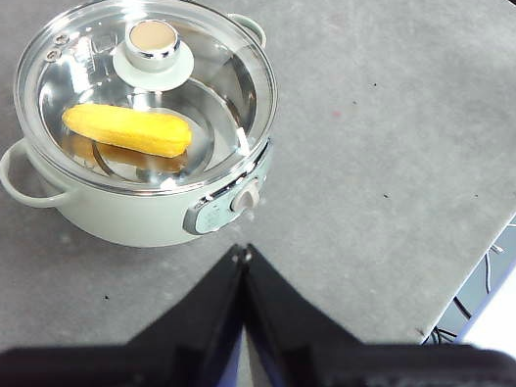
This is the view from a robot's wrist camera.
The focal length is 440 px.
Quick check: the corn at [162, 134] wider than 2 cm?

Yep

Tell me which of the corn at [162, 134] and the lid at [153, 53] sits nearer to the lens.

The lid is closer.

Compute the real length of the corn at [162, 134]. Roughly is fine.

Estimated 13 cm.

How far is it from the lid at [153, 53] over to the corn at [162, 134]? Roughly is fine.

Somewhere around 10 cm.

